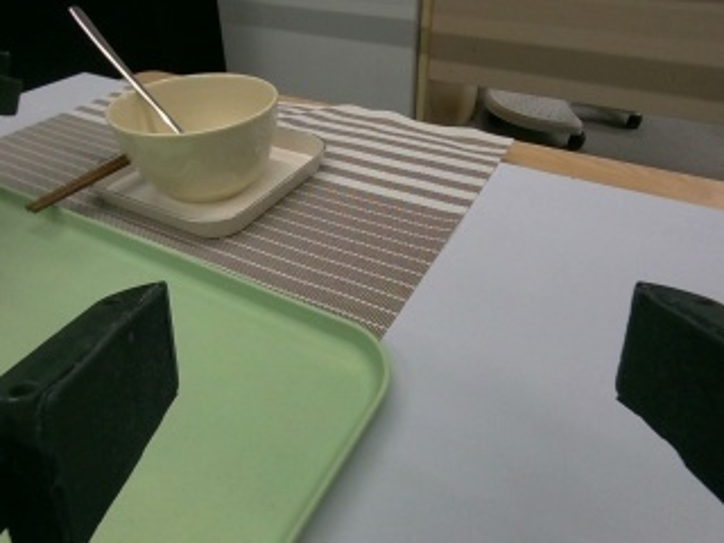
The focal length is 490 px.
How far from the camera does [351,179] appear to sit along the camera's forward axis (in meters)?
0.392

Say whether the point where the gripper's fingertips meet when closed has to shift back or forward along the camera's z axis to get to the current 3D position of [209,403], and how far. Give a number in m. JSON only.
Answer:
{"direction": "forward", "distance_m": 0.113}

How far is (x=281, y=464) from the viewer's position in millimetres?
203

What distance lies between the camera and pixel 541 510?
0.627 feet

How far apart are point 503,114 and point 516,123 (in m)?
0.061

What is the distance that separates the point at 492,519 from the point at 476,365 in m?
0.076

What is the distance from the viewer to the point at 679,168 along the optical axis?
64.31 inches

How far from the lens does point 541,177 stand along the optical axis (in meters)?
0.395

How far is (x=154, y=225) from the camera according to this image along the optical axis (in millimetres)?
343

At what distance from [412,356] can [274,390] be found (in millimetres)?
71

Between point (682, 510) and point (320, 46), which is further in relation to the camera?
point (320, 46)

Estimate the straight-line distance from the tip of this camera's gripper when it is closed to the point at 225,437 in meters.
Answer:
0.137

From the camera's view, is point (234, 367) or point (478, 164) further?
point (478, 164)

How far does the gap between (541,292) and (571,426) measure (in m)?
0.090

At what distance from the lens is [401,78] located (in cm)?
147.0

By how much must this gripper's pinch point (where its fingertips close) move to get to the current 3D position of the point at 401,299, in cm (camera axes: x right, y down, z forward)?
(1.6, 1.0, 17.2)

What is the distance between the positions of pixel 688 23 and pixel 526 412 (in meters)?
1.268

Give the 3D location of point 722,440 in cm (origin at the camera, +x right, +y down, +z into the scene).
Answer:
(5.3, 2.5, 7.3)

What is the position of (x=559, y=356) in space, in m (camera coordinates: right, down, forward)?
(0.101, 0.043, 0.252)

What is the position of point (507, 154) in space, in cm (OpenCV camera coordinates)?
(12.8, -10.3, 43.5)

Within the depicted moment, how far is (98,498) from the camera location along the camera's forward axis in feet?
0.211

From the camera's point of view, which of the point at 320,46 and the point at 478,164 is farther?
the point at 320,46

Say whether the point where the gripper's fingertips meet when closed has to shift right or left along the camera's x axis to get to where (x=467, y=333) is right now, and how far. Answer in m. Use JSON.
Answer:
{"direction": "right", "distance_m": 0.049}

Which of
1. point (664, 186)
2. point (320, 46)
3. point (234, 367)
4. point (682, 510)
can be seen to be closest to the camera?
point (682, 510)

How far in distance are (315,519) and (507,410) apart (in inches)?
3.86

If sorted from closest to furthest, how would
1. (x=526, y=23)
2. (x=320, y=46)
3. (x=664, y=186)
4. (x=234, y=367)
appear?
(x=234, y=367) < (x=664, y=186) < (x=526, y=23) < (x=320, y=46)

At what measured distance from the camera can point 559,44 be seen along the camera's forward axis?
1261 millimetres
